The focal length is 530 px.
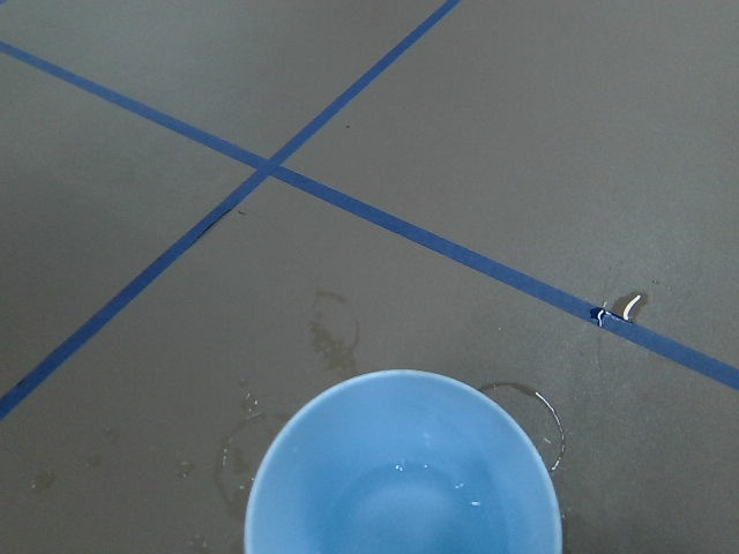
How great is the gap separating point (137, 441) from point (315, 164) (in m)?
0.186

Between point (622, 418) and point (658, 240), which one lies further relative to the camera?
point (658, 240)

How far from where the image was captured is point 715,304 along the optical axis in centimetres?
25.0

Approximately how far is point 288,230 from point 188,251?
0.186 feet

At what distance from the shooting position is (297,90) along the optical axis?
0.380 meters

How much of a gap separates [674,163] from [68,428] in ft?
1.136

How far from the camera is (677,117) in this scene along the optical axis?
1.077 feet

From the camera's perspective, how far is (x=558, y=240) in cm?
28.1

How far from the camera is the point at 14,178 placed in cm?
35.2

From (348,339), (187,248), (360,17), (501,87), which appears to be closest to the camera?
(348,339)

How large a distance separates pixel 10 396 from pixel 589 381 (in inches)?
10.63

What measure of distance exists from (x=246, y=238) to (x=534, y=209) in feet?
0.529

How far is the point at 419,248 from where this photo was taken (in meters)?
0.286

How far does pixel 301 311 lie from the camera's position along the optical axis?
0.269 metres

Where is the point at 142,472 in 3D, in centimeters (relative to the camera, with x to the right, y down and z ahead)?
(-9.7, 8.5, 22.8)

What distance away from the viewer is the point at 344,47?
407mm

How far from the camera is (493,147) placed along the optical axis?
327mm

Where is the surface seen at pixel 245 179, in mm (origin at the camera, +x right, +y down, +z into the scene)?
(-77, -59, 330)

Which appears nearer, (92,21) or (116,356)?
(116,356)

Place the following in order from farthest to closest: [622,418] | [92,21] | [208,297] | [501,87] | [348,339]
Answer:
1. [92,21]
2. [501,87]
3. [208,297]
4. [348,339]
5. [622,418]

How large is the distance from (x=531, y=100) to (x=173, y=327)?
0.859 feet

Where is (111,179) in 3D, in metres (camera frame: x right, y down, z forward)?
(-0.166, -0.061, 0.342)

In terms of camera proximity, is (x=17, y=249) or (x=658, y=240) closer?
(x=658, y=240)
